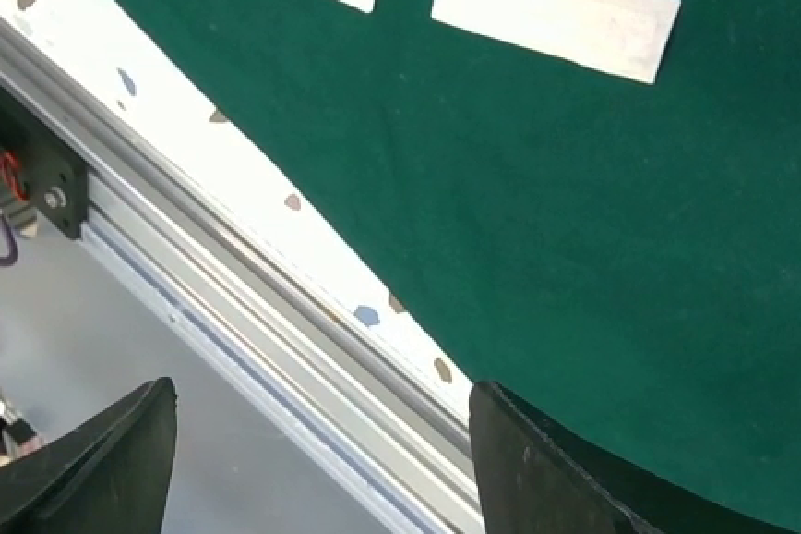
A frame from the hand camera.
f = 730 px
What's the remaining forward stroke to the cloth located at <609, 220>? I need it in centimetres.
8.3
